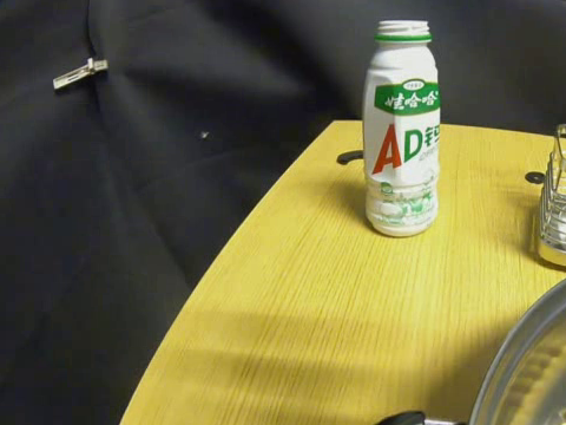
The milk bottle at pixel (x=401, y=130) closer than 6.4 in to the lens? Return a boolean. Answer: False
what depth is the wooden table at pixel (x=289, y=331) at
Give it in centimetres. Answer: 24.1 cm
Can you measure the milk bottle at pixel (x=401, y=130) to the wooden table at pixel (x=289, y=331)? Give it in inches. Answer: 7.0 in
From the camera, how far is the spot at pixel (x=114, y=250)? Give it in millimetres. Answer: 621 mm
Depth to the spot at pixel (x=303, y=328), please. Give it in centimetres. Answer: 24.0 cm
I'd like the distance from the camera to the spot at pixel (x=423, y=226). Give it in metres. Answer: 0.299 m
